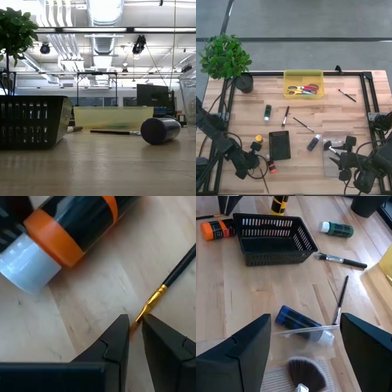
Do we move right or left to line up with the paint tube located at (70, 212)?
left
